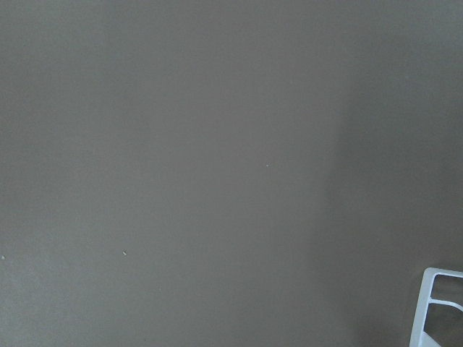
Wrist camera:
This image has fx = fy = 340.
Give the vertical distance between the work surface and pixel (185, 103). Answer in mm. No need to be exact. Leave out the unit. 0
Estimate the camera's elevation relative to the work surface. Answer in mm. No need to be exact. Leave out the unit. 298
